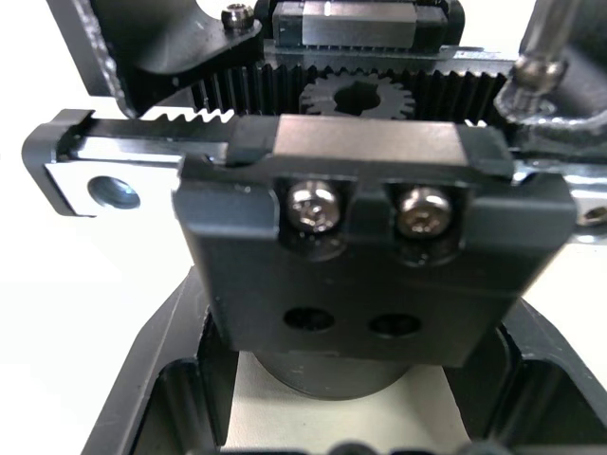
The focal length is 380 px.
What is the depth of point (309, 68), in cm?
6.0
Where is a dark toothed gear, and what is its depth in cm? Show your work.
Location: (358, 95)
Edge pixels: (303, 91), (413, 98)
Size in the image = sqrt((413 - 303)^2 + (98 - 91)^2) = 110 px
Real size: about 1.6 cm
Distance from the camera = focal length * real size / size in the image = 380 * 1.6 / 110 = 5.5 cm
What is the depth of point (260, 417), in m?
0.082
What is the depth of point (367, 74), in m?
0.059
